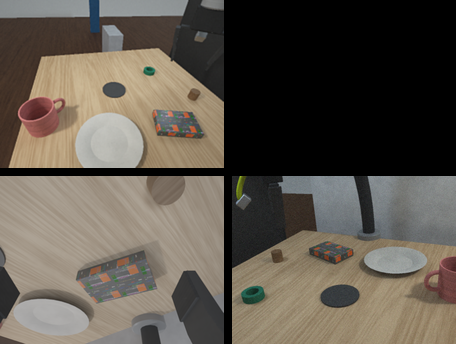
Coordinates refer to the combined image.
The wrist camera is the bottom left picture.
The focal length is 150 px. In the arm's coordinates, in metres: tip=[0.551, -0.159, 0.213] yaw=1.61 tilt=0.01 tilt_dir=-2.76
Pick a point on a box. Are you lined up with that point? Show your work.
Box: at (118, 278)
Where the gripper would land: (105, 197)
Gap right in the image ≈ 0.023 m
Gap up in the image ≈ -0.128 m
Image right, in the arm's axes = (cos(yaw), sin(yaw)) = (cos(1.61), sin(1.61)) = (-0.039, 0.999)
Image up, in the arm's axes = (-sin(yaw), cos(yaw)) = (-0.999, -0.039)
Move = gap right · image right + gap up · image up = 0.023 · (-0.039, 0.999) + (-0.128) · (-0.999, -0.039) = (0.127, 0.028) m
New position = tip + move = (0.551, -0.159) + (0.127, 0.028) = (0.678, -0.131) m
Length of the move = √(0.127² + 0.028²) = 0.130 m
Lined up (within 0.02 m)? 0.130 ≥ 0.02, so no
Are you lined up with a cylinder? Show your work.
Cylinder: at (166, 188)
Where the gripper would land: (105, 197)
Gap right in the image ≈ 0.064 m
Gap up in the image ≈ 0.023 m
Image right, in the arm's axes = (cos(yaw), sin(yaw)) = (cos(1.61), sin(1.61)) = (-0.039, 0.999)
Image up, in the arm's axes = (-sin(yaw), cos(yaw)) = (-0.999, -0.039)
Move = gap right · image right + gap up · image up = 0.064 · (-0.039, 0.999) + 0.023 · (-0.999, -0.039) = (-0.025, 0.063) m
New position = tip + move = (0.551, -0.159) + (-0.025, 0.063) = (0.526, -0.096) m
Length of the move = √((-0.025)² + 0.063²) = 0.068 m
Lined up (within 0.02 m)? 0.068 ≥ 0.02, so no
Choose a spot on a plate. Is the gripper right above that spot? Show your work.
Plate: at (51, 317)
Where the gripper would land: (105, 197)
Gap right in the image ≈ -0.140 m
Gap up in the image ≈ -0.304 m
Image right, in the arm's axes = (cos(yaw), sin(yaw)) = (cos(1.61), sin(1.61)) = (-0.039, 0.999)
Image up, in the arm's axes = (-sin(yaw), cos(yaw)) = (-0.999, -0.039)
Move = gap right · image right + gap up · image up = -0.140 · (-0.039, 0.999) + (-0.304) · (-0.999, -0.039) = (0.309, -0.128) m
New position = tip + move = (0.551, -0.159) + (0.309, -0.128) = (0.860, -0.287) m
Length of the move = √(0.309² + (-0.128)²) = 0.334 m
Lined up (within 0.02 m)? 0.334 ≥ 0.02, so no
